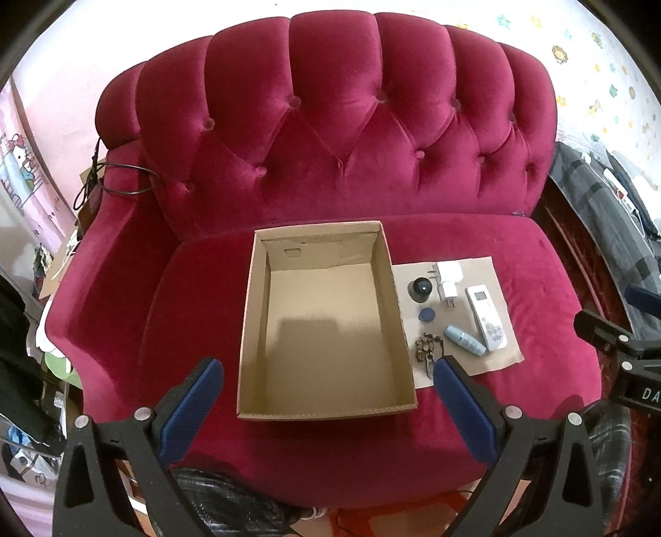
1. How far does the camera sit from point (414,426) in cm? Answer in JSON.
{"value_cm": 34}
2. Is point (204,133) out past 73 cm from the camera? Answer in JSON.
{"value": false}
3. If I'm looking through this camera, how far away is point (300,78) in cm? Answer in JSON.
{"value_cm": 38}
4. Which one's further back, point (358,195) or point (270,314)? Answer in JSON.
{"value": "point (358,195)"}
